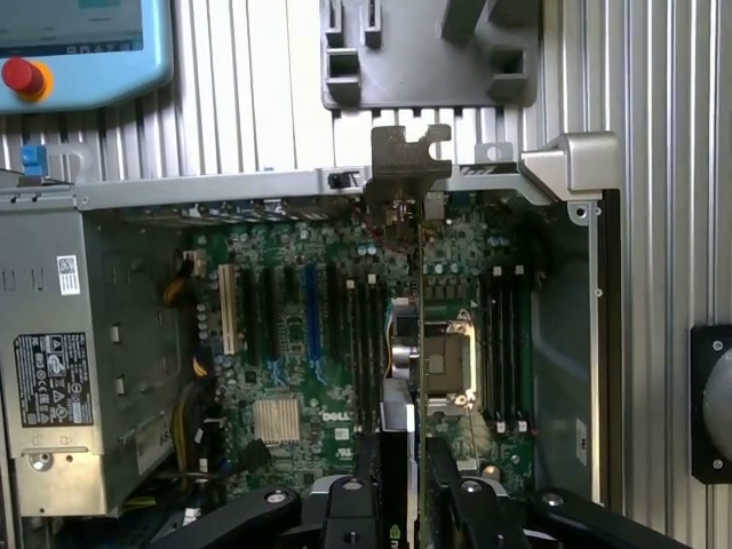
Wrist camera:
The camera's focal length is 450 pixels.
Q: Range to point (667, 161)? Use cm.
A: 43.2 centimeters
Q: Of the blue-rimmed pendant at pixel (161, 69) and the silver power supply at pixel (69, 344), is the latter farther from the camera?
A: nope
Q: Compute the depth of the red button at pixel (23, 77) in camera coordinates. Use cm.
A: 39.3 centimeters
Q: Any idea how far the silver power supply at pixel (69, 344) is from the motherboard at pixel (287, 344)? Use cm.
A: 18.9 centimeters
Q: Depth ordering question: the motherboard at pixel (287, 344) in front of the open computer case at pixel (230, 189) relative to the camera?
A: nope
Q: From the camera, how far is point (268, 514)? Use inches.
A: 3.8 inches
